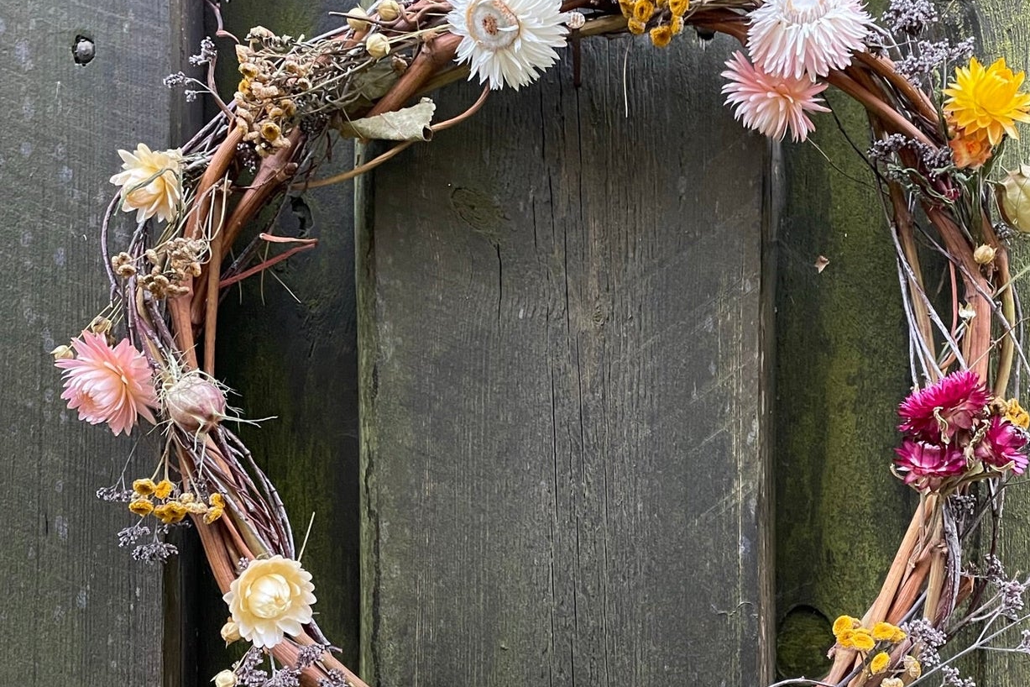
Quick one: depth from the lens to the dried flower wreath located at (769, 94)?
54.1 cm
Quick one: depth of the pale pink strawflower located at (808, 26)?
52.5 cm
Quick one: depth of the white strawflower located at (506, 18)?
52.7 cm
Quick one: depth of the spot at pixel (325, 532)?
61.9 cm
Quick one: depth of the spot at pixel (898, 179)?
55.7 cm
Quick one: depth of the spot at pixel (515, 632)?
58.1 cm
